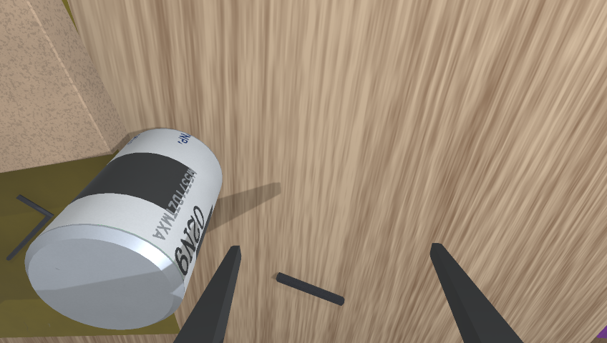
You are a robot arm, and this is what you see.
### how far away is the hex key at (36,229) from the camera in this shot
Answer in centimeters. Leave out the unit.
27.6

### Please report the distance between the lens and the point at (381,195). Answer in centimeters. Leave out the unit.
26.9

### Tell me: the point at (127,220) or the point at (275,174), which is nearer the camera?
point at (127,220)

### If I drew a straight line from the hex key at (36,229) to the can at (129,234), how long would it be? Answer in centimeters. Leave out the unit.
19.7

### In terms of distance to the camera, which is greater: the can at (129,234) or the point at (472,253)?
point at (472,253)

### Is the point at (572,170) farther from the camera than the point at (126,146), or is it the other way around?
point at (572,170)

